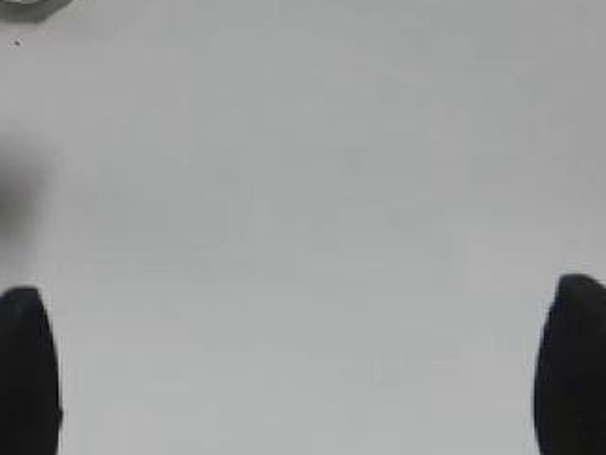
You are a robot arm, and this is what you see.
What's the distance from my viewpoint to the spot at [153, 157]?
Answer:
Looks like 40.9 cm.
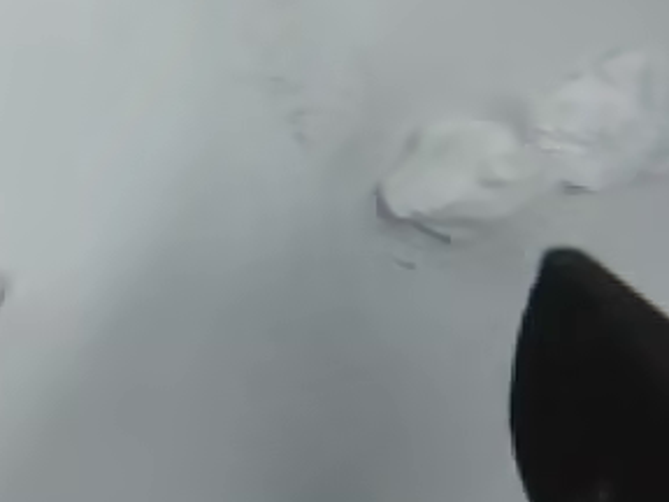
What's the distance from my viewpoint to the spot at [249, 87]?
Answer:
Looks like 34.7 cm.
